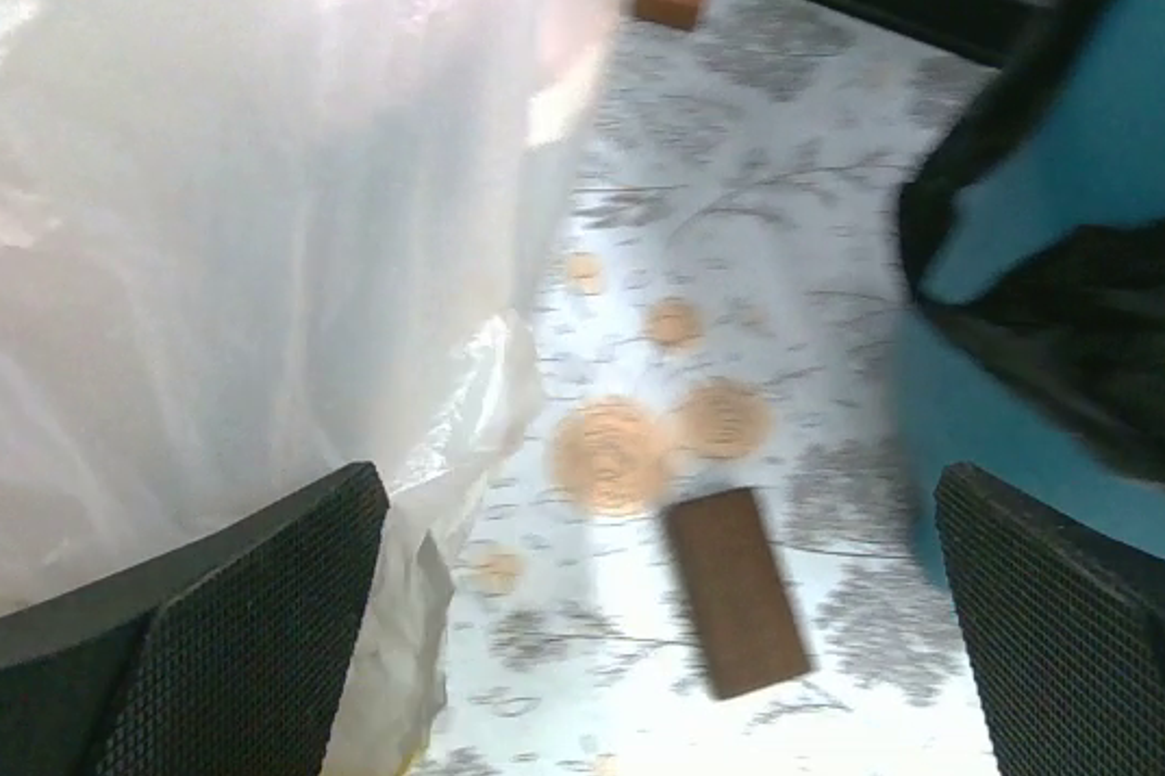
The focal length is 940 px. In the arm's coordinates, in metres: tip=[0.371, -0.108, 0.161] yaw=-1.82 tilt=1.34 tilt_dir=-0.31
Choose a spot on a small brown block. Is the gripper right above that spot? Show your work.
Small brown block: at (733, 590)
Where the gripper would land: (547, 632)
Error right in the picture: about 0.054 m
Error up in the picture: about 0.013 m
Picture right, in the arm's axes = (cos(yaw), sin(yaw)) = (cos(-1.82), sin(-1.82)) = (-0.247, -0.969)
Picture up, in the arm's axes = (-sin(yaw), cos(yaw)) = (0.969, -0.247)
Move = error right * picture right + error up * picture up = 0.054 * (-0.247, -0.969) + 0.013 * (0.969, -0.247) = (-0.001, -0.056) m
Goal = tip + move = (0.371, -0.108) + (-0.001, -0.056) = (0.370, -0.164) m
Length of the move = sqrt((-0.001)^2 + (-0.056)^2) = 0.056 m
Lined up (within 0.02 m)? 0.056 >= 0.02, so no
